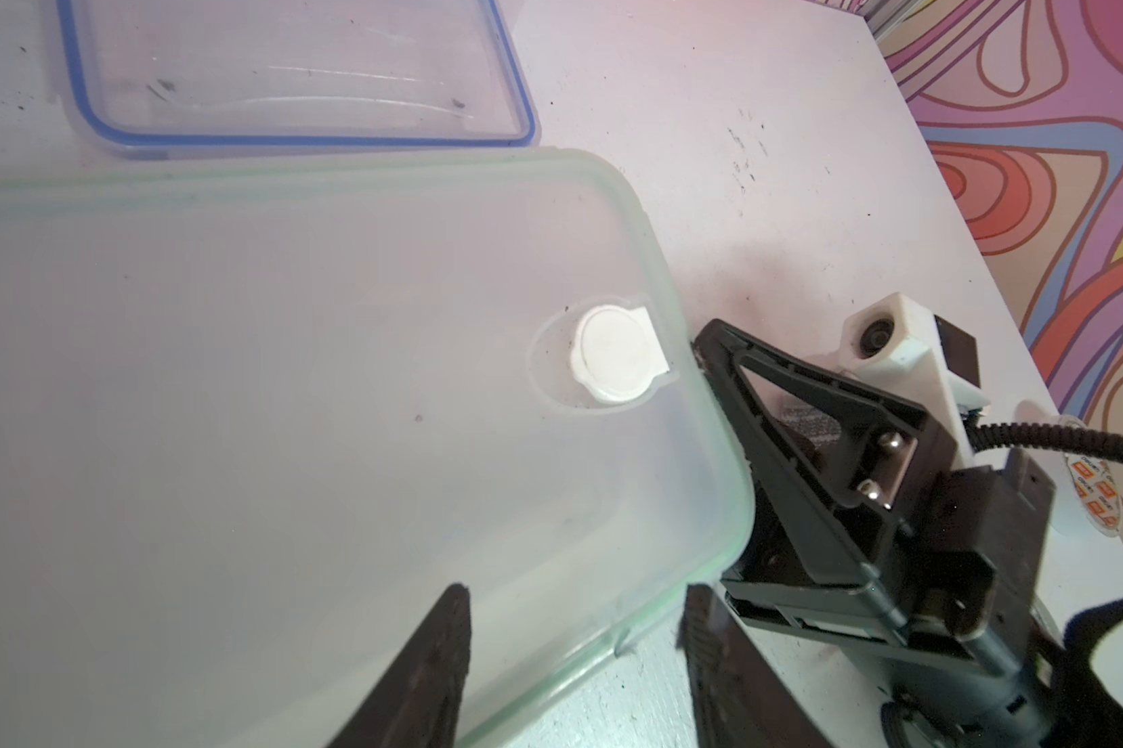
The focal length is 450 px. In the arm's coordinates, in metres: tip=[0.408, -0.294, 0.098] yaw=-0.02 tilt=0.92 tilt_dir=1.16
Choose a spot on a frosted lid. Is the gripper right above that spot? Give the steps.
Frosted lid: pixel (222, 55)
Spot straight below the gripper: (470, 581)
Gap right in the picture ≈ -0.118 m
Gap up in the picture ≈ 0.188 m
Picture right, in the arm's axes = (cos(yaw), sin(yaw)) = (cos(-0.02), sin(-0.02)) = (1.000, -0.020)
Picture up, in the arm's axes = (-sin(yaw), cos(yaw)) = (0.020, 1.000)
Move = gap right · picture right + gap up · picture up = -0.118 · (1.000, -0.020) + 0.188 · (0.020, 1.000) = (-0.114, 0.190) m
Goal = tip + move = (0.408, -0.294) + (-0.114, 0.190) = (0.294, -0.104) m
Length of the move = √((-0.114)² + 0.190²) = 0.222 m
Lined up (within 0.02 m)? 0.222 ≥ 0.02, so no
